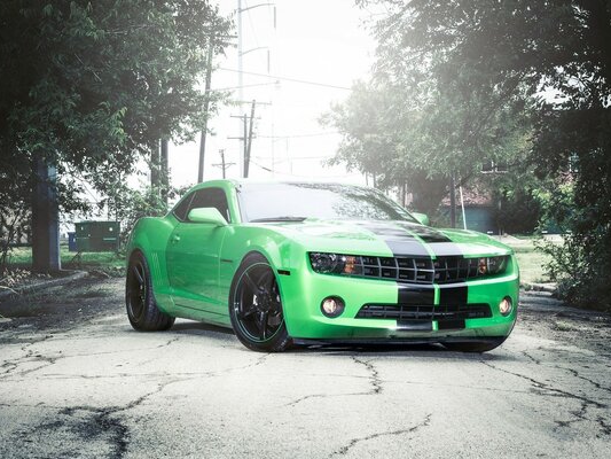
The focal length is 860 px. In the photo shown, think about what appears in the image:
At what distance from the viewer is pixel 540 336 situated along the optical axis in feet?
32.3

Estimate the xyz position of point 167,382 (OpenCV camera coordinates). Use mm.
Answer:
(-1005, 1118, 6239)

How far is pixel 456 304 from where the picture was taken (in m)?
6.98

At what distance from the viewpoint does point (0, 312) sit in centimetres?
1233

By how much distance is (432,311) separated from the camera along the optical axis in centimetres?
690

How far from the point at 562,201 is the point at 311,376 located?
35.5 feet

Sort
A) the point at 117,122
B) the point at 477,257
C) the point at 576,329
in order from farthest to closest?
the point at 117,122 → the point at 576,329 → the point at 477,257

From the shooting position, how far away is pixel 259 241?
722cm

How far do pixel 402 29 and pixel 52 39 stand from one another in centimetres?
728

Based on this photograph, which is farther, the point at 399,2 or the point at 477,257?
the point at 399,2

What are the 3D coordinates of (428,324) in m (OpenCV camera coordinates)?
(0.98, 0.76, 6.86)

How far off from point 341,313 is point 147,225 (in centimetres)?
350

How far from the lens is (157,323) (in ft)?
30.3

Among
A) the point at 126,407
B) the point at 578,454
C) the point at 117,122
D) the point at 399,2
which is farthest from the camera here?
the point at 399,2

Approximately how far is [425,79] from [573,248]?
4274mm

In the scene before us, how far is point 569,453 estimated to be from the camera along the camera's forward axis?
175 inches

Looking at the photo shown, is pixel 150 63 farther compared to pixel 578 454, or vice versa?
pixel 150 63

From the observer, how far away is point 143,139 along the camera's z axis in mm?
22344

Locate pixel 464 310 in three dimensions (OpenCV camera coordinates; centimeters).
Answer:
(132, 67, 708)

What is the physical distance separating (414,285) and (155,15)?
25.9ft

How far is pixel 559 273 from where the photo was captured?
1683 cm

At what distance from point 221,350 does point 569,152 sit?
31.2 ft

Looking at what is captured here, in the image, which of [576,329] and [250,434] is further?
[576,329]
